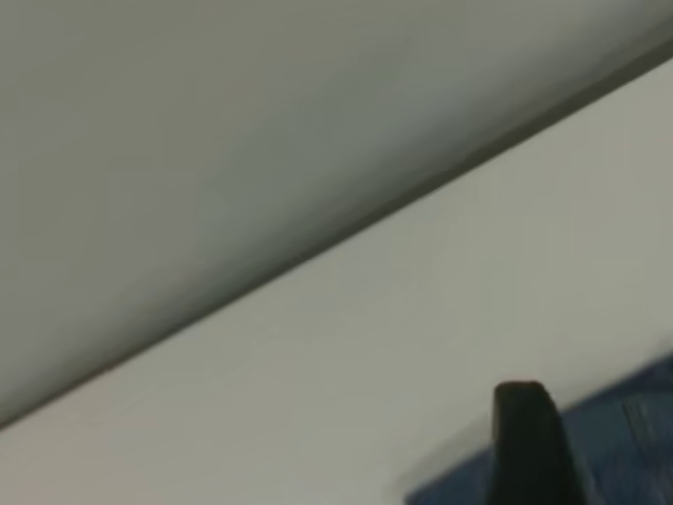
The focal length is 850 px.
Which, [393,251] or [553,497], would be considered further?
[393,251]

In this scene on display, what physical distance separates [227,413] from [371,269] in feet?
0.592

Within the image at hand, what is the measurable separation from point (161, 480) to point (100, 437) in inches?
2.82

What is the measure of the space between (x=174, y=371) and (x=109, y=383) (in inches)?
2.28

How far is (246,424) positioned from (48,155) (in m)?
0.279

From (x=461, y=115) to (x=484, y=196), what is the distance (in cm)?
8.2

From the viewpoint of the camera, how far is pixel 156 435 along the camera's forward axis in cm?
74.6

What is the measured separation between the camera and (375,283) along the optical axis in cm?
77.7

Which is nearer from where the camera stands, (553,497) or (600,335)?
(553,497)

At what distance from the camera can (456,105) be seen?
78.1 centimetres

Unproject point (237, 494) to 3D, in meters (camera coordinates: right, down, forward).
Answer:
(-0.080, 0.197, 0.707)

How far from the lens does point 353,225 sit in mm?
861

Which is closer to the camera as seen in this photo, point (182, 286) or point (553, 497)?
point (553, 497)

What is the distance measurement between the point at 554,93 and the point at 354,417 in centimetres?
38.1

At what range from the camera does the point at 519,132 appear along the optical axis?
0.860 meters

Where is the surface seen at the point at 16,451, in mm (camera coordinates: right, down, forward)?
(-274, 171, 762)

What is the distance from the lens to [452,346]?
2.390 ft

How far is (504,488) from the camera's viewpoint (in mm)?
95

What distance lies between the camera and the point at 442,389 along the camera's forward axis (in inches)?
28.06

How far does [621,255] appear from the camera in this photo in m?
0.694

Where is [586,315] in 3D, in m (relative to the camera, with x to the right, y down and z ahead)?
(0.203, 0.051, 0.686)
